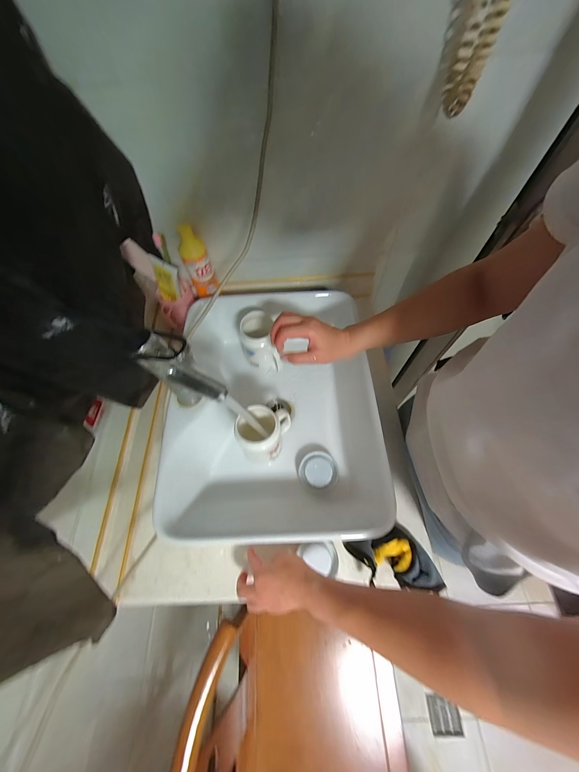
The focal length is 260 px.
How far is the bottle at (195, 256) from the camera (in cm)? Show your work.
Edge pixels: (181, 224), (211, 295)
True span ≈ 17.8 cm
Span in the image = sqrt((211 - 181)^2 + (295 - 224)^2) = 77 px
Distance from the camera = focal length * true span / span in the image = 260 * 17.8 / 77 = 60.1 cm
